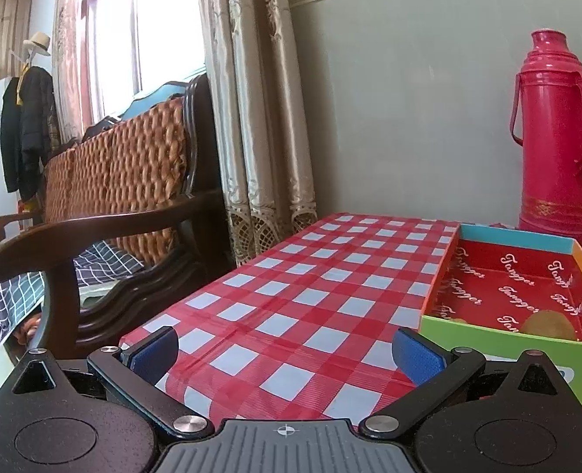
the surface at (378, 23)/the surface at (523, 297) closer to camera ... the surface at (523, 297)
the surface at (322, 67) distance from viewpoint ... 68.7 centimetres
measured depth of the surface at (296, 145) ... 69.6 centimetres
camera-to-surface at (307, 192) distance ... 73.2 centimetres
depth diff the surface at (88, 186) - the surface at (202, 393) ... 93.1 centimetres
